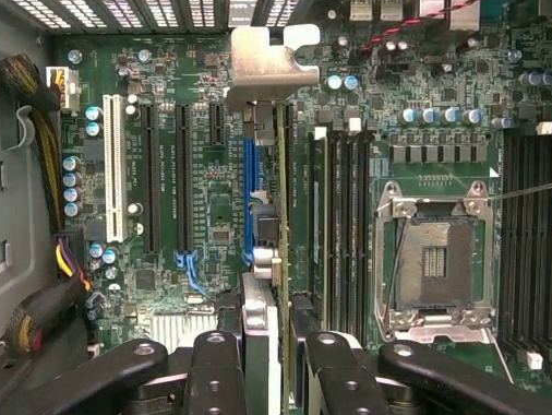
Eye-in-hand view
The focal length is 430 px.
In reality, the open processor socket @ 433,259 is 0.077 meters wide.
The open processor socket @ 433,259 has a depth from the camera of 0.270 meters.
